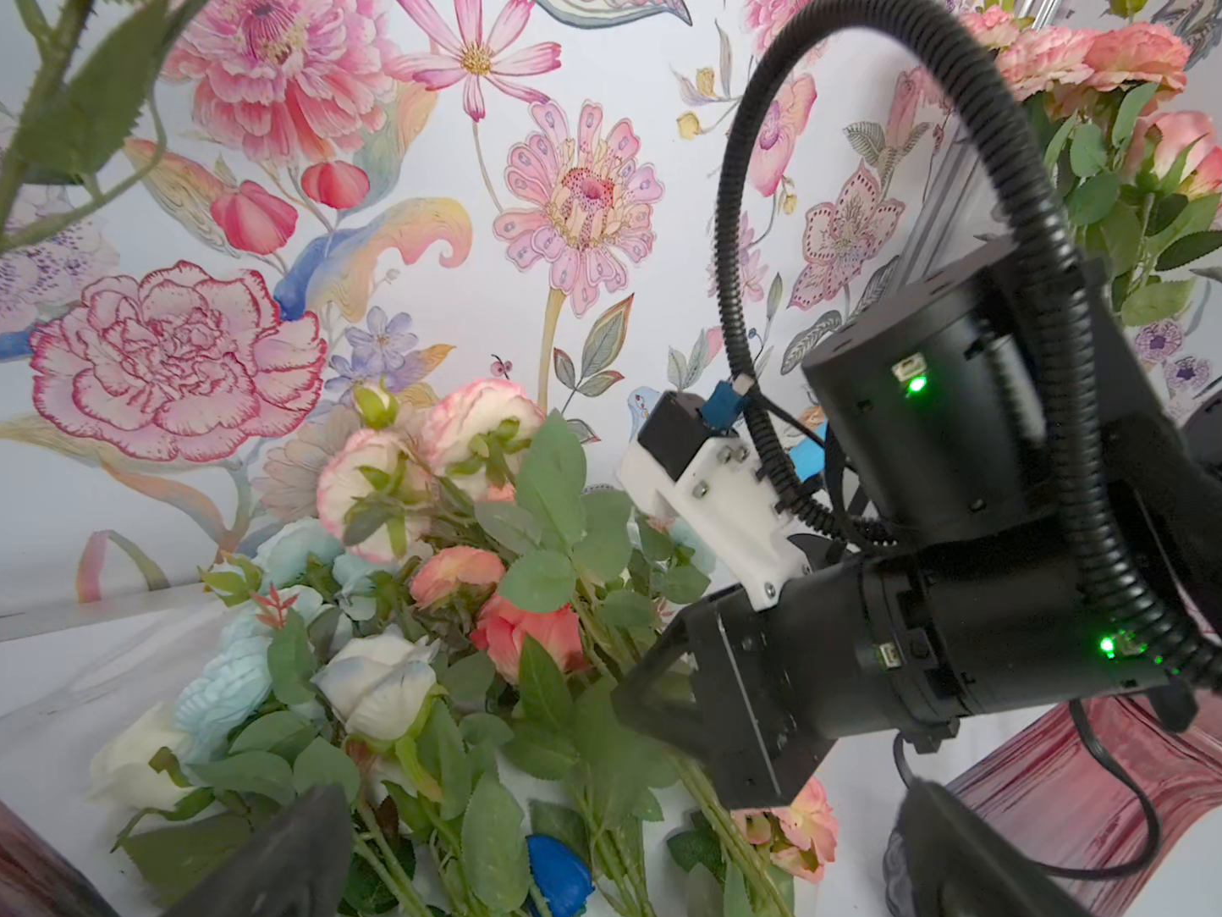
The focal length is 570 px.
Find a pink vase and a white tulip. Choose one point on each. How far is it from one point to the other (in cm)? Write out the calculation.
Pink vase: pixel (1043, 792), depth ≈ 28.9 cm
White tulip: pixel (123, 777), depth ≈ 27.9 cm
Offset in the image plane ≈ 45.9 cm
Depth offset = 28.9 − 27.9 = 1.0 cm
Total distance = √(offset in the image plane² + depth offset²) = √(45.9² + 1.0²) = 45.9 cm
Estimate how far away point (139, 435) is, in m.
0.38
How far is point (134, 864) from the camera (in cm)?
27.2
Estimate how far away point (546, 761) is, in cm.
34.3
